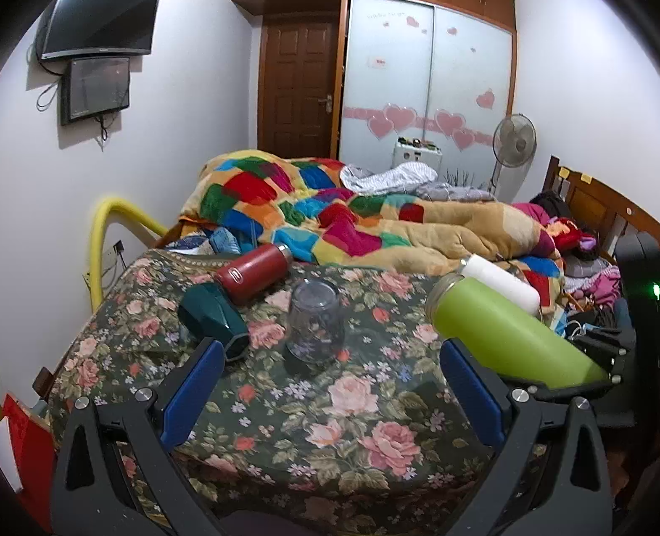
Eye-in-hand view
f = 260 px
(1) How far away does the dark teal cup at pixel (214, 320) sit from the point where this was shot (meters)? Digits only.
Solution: 0.269
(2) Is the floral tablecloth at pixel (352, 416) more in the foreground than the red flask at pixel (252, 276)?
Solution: yes
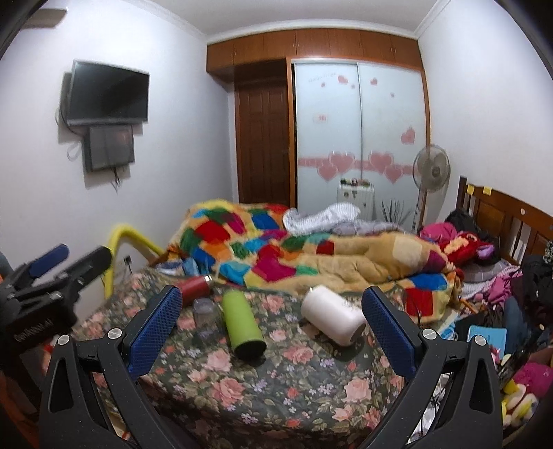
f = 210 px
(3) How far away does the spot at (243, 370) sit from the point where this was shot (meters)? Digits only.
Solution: 0.342
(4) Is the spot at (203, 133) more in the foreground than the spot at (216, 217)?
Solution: no
